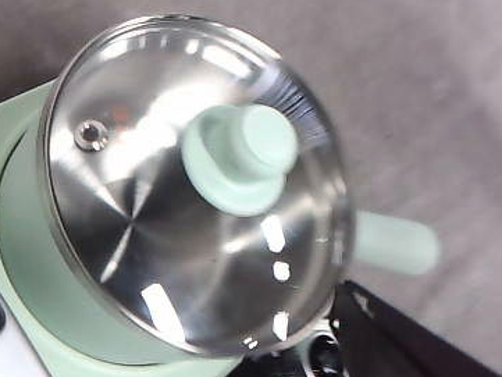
Would a 320 millimetres advance of the TCP along its approach vector fall short of the lid at <177, 195>?
no
hand lined up w/ the lid at <177, 195> to within 50 millimetres?
yes
